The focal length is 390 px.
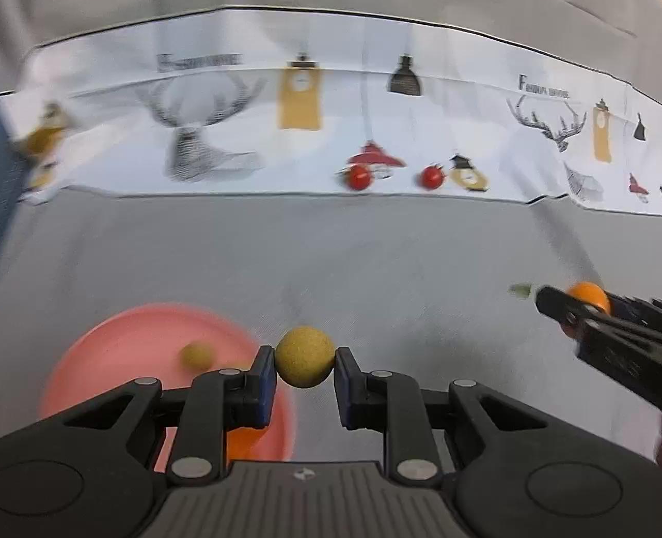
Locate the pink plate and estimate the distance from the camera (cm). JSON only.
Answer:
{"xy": [120, 346], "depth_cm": 28.9}

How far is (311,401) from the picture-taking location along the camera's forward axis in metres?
0.30

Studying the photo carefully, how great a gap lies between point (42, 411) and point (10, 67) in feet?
1.46

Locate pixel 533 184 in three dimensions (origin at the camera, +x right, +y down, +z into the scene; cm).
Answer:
(31.3, -12.7, 52.4)

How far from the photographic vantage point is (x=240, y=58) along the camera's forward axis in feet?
1.52

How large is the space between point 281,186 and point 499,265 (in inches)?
10.95

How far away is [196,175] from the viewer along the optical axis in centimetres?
44.8

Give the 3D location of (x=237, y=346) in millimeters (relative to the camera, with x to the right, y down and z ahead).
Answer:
(-76, 63, 303)

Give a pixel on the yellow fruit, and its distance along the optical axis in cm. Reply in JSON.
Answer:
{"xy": [304, 363], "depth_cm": 13.8}

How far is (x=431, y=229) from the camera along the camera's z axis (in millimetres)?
447

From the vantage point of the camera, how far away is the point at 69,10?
33.8cm

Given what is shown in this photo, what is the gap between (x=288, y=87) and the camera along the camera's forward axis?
0.51m

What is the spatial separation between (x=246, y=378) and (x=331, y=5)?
0.53 m

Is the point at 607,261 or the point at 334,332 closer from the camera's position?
the point at 334,332

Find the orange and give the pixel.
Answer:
(588, 294)

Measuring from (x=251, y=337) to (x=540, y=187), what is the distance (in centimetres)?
47.3

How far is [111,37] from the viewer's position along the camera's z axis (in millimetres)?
394

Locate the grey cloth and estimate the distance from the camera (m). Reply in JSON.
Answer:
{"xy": [369, 254], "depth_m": 0.411}

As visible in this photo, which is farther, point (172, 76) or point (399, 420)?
point (172, 76)

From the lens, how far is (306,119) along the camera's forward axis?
527 millimetres

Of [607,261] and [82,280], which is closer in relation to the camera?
[82,280]
